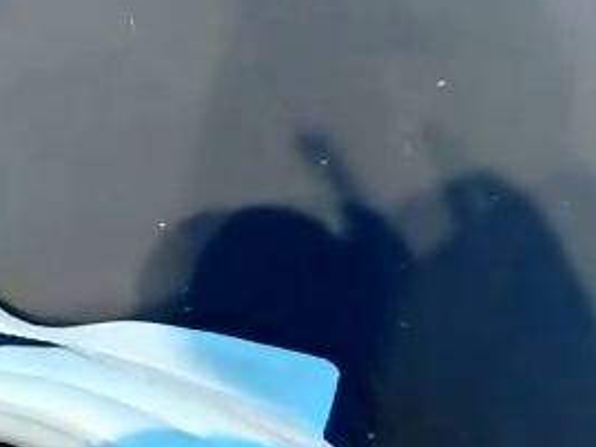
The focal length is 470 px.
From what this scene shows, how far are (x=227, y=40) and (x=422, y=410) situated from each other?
145mm

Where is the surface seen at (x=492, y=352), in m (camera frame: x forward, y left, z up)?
(0.138, -0.063, -0.041)

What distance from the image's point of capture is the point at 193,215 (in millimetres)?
150

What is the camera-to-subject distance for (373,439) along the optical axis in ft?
0.440

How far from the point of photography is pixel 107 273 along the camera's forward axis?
5.78 inches

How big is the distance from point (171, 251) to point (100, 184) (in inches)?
1.44

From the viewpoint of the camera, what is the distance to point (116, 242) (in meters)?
0.149

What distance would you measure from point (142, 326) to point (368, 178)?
0.277 feet

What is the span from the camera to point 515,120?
0.154 meters

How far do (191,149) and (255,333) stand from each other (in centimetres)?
6.4

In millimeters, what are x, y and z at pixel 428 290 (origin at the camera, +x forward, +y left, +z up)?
(143, -41, -21)

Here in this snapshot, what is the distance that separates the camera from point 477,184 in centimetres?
15.0

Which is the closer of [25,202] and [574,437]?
[574,437]

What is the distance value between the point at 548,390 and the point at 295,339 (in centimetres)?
8.8

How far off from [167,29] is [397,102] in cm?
9.1

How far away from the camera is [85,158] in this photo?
0.509ft

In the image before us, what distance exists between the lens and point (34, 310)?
0.145 metres

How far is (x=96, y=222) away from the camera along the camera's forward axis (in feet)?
0.494

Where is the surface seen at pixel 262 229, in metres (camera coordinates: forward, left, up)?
(0.148, 0.011, -0.002)
